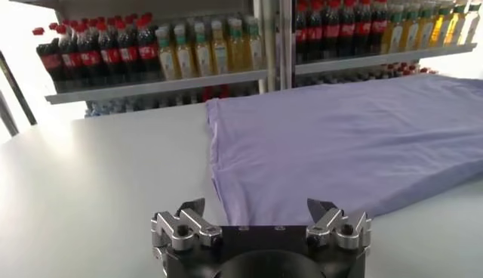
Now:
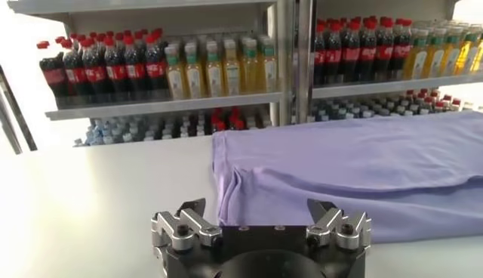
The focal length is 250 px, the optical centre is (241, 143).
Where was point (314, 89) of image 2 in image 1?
[297, 66]
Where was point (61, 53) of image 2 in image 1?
[56, 38]
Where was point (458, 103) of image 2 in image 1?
[435, 72]
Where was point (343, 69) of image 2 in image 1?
[324, 45]
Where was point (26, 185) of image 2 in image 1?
[46, 145]
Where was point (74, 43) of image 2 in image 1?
[67, 29]
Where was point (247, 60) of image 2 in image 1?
[233, 39]
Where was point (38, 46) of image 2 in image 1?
[34, 32]
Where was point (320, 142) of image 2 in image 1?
[292, 103]
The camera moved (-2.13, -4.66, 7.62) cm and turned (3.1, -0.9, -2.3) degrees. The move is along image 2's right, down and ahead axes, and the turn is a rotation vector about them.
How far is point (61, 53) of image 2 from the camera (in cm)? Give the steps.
In image 1: (56, 38)
Lens distortion: small
Without the rotation = (56, 38) rotated by (-3.1, 0.9, 2.3) degrees = (70, 48)
Shift in x = 70 - 61 = 9 px, too small to triangulate
Estimated depth: about 88.7 cm
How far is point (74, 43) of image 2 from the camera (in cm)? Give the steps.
In image 1: (67, 29)
Lens distortion: small
Without the rotation = (67, 29) rotated by (-3.1, 0.9, 2.3) degrees = (81, 40)
Shift in x = 81 - 74 = 7 px, too small to triangulate
Estimated depth: about 90.0 cm
